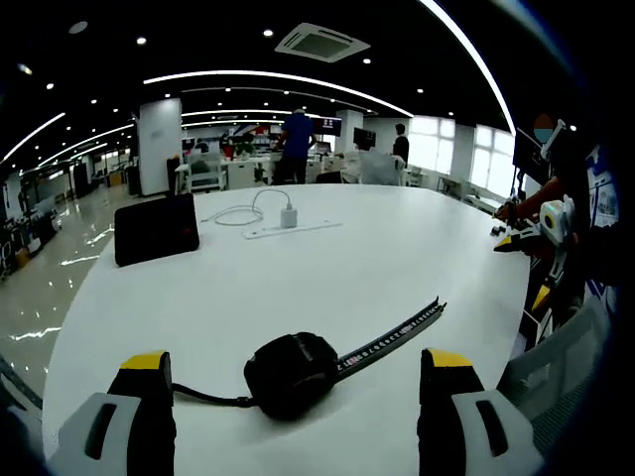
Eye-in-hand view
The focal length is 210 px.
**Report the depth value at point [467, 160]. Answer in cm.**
Point [467, 160] sits about 387.1 cm away.

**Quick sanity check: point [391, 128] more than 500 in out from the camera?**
No.

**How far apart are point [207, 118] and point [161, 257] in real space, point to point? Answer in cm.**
Best guess: 707.0 cm.

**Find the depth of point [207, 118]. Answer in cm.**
That's 530.9 cm.

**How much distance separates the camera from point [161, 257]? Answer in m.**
Around 0.414 m.

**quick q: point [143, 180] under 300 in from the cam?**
Yes.

